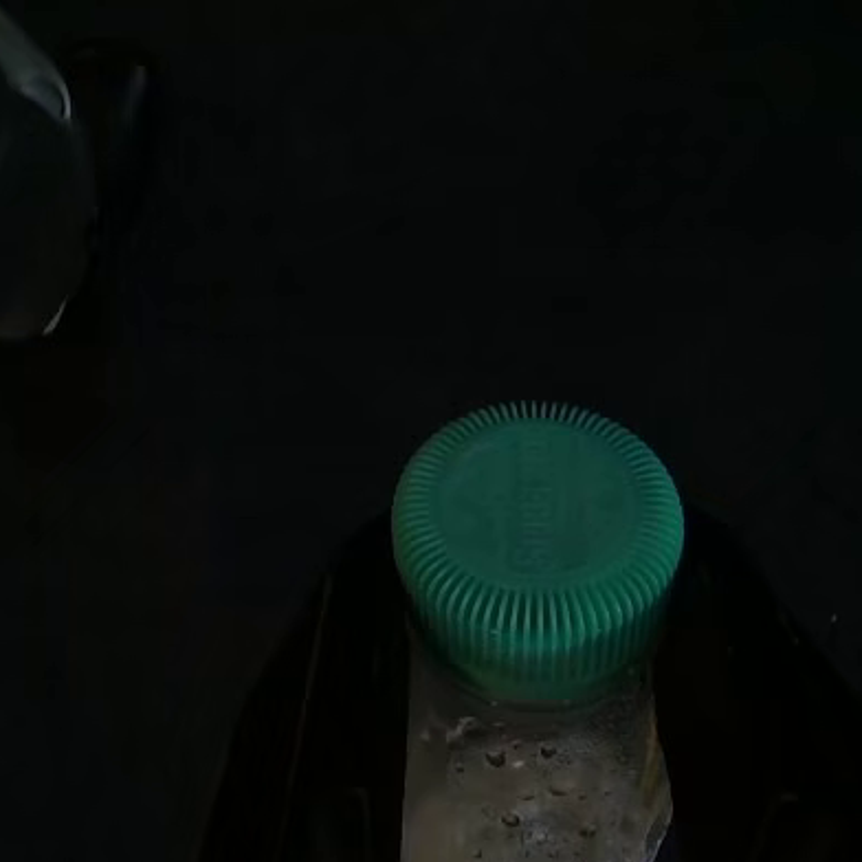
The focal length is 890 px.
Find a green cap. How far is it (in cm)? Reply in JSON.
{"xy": [537, 515], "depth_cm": 8.3}
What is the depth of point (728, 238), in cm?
61.0
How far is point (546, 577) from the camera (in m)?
0.078
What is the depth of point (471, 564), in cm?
7.9
